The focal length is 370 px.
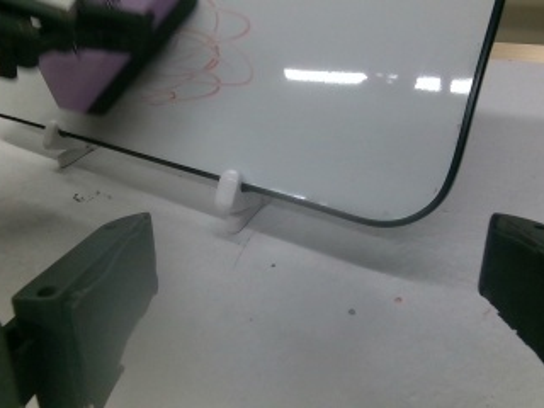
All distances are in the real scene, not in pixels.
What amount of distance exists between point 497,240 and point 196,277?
0.145m

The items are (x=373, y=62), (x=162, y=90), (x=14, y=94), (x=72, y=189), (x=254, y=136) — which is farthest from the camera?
(x=14, y=94)

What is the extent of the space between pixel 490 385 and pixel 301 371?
2.80 inches

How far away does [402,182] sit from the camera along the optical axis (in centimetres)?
16.1

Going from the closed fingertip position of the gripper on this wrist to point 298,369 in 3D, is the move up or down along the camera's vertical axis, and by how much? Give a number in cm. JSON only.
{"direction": "down", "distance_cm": 6.1}

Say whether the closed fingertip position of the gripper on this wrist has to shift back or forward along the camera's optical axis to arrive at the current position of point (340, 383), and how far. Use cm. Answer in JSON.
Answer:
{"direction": "forward", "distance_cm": 3.2}

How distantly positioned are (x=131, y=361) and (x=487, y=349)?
0.149 meters

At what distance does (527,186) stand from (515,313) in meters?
0.161

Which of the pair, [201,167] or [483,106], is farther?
[483,106]

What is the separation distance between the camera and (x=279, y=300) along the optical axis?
0.176 meters

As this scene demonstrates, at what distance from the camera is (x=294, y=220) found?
0.702ft

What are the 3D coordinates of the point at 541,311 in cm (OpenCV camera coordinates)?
(5.6, 2.2, 7.4)

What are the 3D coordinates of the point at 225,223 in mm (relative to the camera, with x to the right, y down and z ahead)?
(-27, 12, 220)

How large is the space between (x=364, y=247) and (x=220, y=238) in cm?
8.0

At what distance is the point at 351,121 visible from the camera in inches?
6.76

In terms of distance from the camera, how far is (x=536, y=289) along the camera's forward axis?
0.075 metres

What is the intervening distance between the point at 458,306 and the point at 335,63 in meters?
0.125

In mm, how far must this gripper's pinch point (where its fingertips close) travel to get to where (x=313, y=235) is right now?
93

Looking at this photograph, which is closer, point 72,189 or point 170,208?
point 170,208

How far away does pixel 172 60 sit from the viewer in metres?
0.225

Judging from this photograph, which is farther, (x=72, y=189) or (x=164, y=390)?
(x=72, y=189)

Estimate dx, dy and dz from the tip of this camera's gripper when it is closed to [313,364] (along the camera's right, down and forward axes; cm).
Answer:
(0.5, 5.9, 3.9)

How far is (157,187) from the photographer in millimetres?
255

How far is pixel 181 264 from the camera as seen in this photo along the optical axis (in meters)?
0.201

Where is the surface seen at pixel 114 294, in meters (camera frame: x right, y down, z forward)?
(-0.031, 0.018, 0.074)

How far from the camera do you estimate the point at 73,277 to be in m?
0.066

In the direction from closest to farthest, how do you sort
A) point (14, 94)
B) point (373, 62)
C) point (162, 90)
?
1. point (373, 62)
2. point (162, 90)
3. point (14, 94)
